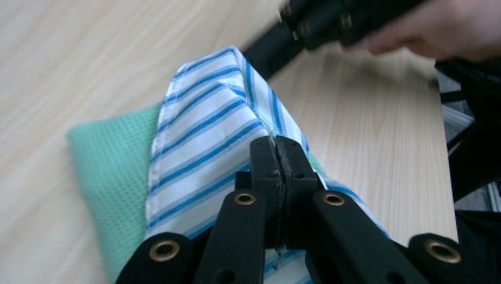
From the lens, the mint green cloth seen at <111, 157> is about 15.7 centimeters away.
